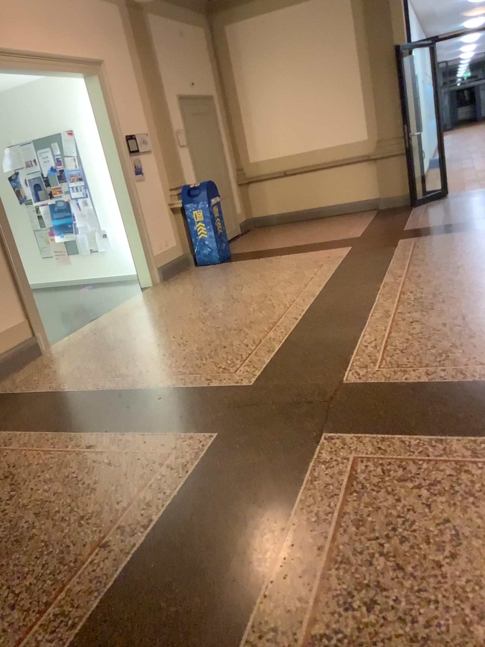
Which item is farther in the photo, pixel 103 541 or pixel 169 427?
pixel 169 427

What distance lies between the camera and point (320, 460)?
7.79 ft

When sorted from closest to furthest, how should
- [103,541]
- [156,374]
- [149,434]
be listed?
[103,541] → [149,434] → [156,374]

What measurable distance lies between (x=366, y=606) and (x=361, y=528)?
35 cm

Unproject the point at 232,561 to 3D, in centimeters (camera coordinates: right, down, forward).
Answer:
(-3, 87, 191)

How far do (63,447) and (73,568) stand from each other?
1056 mm

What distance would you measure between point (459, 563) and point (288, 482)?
0.76 m

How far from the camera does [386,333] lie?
3609mm

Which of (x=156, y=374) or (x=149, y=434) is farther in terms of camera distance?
(x=156, y=374)

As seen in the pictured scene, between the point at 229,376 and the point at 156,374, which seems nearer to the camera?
the point at 229,376

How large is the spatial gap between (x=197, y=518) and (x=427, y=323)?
219 centimetres

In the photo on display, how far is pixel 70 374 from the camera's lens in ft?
13.6

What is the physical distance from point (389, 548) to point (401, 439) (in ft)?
2.14

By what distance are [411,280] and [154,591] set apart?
3525 mm

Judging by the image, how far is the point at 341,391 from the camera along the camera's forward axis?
2.96 m

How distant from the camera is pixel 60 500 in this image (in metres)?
2.51

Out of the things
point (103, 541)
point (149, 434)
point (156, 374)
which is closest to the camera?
point (103, 541)

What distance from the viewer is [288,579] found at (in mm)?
1785

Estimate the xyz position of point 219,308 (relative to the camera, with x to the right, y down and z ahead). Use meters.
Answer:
(-0.20, -0.07, 4.96)

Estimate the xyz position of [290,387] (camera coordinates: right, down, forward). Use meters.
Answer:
(0.29, 0.42, 3.16)

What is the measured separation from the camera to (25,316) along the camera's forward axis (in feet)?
15.5

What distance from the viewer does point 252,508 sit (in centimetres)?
217

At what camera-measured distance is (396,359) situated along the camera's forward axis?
3203 millimetres
